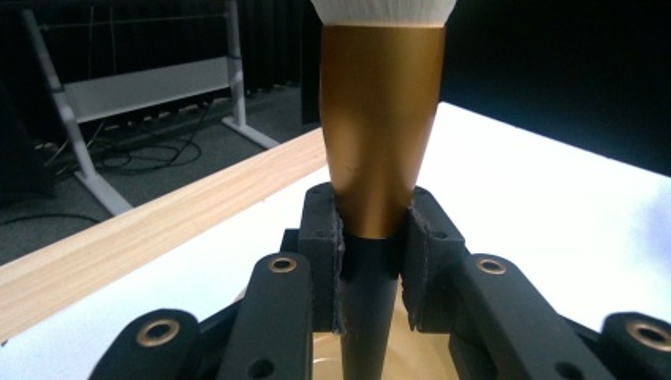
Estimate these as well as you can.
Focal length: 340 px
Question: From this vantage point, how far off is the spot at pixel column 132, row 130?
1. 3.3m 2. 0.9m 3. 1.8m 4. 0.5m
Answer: 3

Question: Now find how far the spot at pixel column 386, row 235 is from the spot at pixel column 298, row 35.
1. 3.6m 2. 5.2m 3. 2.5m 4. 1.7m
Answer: 3

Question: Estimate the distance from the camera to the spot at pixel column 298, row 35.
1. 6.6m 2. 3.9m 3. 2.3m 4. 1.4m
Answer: 3

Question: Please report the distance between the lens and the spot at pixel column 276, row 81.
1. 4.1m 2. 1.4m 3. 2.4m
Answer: 3

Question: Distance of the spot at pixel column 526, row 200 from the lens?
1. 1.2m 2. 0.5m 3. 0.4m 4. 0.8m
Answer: 3

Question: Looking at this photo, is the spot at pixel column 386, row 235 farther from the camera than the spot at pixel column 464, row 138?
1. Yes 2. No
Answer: 2

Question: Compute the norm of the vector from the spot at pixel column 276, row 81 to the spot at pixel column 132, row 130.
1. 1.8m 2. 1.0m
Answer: 2

